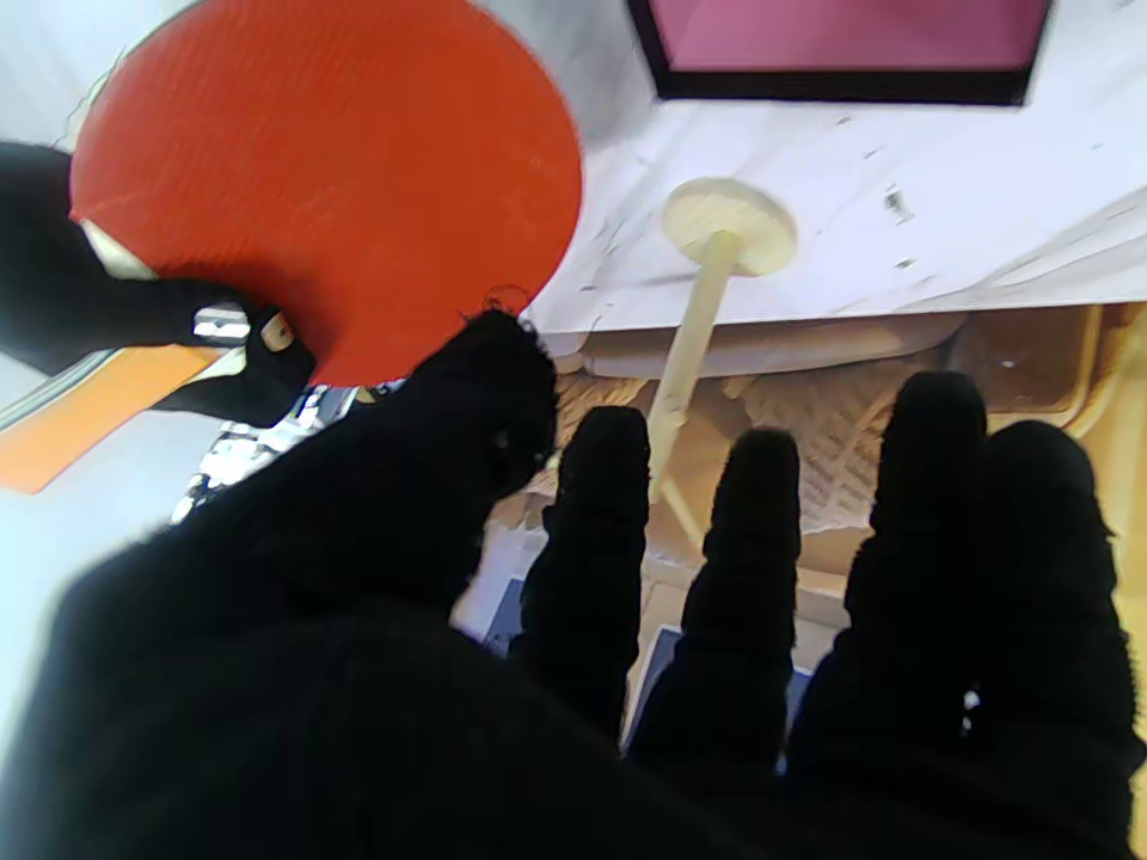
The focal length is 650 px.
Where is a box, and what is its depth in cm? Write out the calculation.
Location: (836, 83)
Edges: (644, 54), (1037, 54)
Apparent span = 1037 - 644 = 393 px
Actual span ~ 12.9 cm
Distance = focal length * actual span / apparent span = 650 * 12.9 / 393 = 21.3 cm
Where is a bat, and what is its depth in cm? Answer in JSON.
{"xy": [321, 180], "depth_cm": 21.1}
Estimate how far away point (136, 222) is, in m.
0.201
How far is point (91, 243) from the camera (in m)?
0.208
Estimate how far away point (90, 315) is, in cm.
21.4
